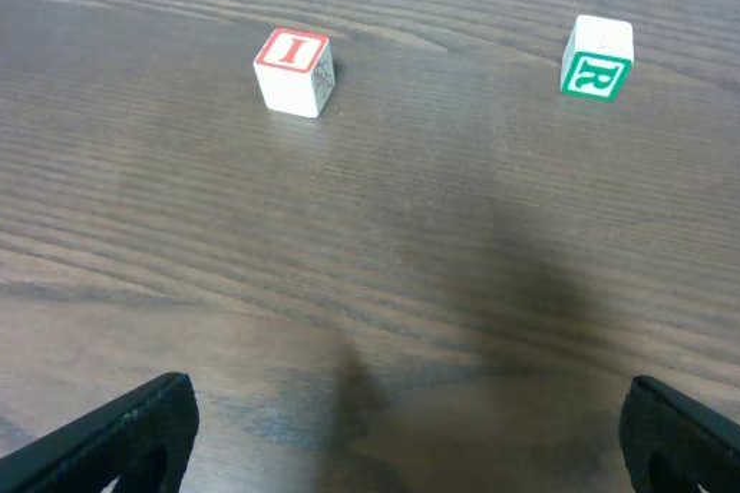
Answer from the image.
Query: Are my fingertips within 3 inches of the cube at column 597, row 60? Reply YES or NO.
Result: NO
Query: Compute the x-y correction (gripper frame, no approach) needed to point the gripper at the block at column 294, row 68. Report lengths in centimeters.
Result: 5.4 centimeters to the left and 4.6 centimeters up
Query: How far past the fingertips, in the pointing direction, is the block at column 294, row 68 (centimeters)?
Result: about 16.9 centimeters
